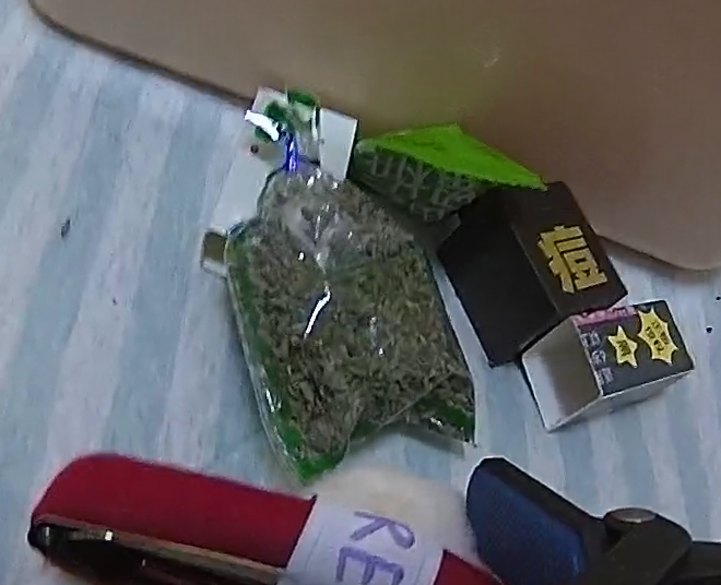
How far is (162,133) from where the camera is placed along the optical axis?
224 mm

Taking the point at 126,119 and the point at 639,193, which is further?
the point at 639,193

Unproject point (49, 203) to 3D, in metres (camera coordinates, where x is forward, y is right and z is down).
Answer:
(0.195, -0.078, -0.023)

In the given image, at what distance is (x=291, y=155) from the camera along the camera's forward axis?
21.7 centimetres

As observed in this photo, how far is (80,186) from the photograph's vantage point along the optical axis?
0.202 metres

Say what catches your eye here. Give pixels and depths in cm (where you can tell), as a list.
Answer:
- green packet (429, 172): 21.4 cm
- white label (361, 571)
- green herb bag (343, 315): 18.5 cm
- dark starred box (619, 362): 21.5 cm
- yellow character (571, 260): 21.9 cm
- white cotton ball (398, 499)

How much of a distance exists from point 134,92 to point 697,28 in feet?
0.526

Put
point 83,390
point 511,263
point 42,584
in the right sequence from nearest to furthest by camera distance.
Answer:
point 42,584
point 83,390
point 511,263

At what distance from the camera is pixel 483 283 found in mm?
226

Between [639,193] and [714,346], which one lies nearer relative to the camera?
[639,193]

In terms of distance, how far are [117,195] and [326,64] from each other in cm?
7.0

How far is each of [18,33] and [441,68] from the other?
0.128 metres

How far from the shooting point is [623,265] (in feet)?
0.904

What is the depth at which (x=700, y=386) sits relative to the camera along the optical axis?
260 millimetres

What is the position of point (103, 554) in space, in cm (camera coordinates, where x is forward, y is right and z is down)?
(13.5, -4.4, 4.7)

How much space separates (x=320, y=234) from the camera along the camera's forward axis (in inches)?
7.56

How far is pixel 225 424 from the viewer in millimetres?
183

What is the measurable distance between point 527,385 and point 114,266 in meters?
0.118
